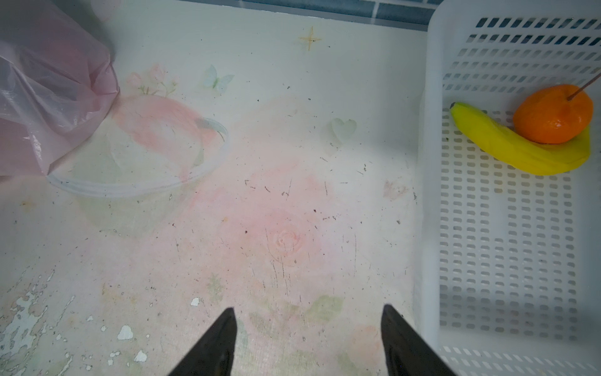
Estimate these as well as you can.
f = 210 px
If the gripper sweeps from the far left of the camera view to the far right, does it pass the yellow banana @ <520, 149> after or before passing its current position?
after

Which half of the frame is the better place to drop a tool that must not touch the orange tangerine @ <552, 113>, left or right?
left

